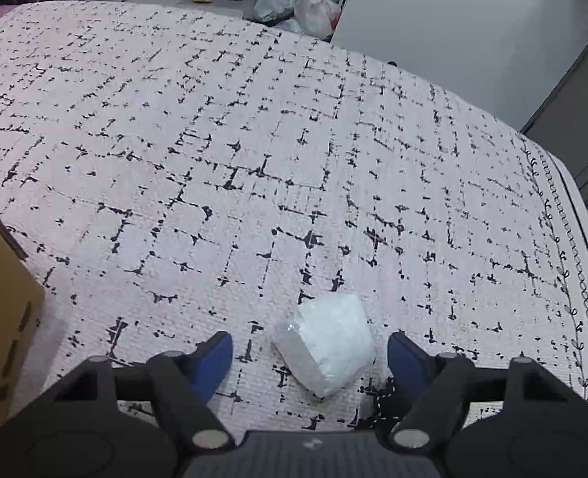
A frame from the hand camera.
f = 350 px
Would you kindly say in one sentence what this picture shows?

A small white object with a crinkled look sits on a pale surface with a dark speckled pattern, just ahead of a black gripper with blue tips.

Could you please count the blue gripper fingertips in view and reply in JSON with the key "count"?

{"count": 2}

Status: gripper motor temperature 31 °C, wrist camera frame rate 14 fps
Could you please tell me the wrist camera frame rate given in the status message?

14 fps

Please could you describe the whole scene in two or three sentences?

The view looks over a pale, pinkish-white surface covered in small dark marks, with a small crinkled white item near the gripper. Part of a brown, cardboard-like object shows at the left edge. At the top there are some whitish, plastic-looking items and a plain grey-white area beyond the edge of the surface.

Which is at less depth: the white soft packet at pixel x=325, y=344 or the patterned bedspread at pixel x=269, y=156?

The white soft packet

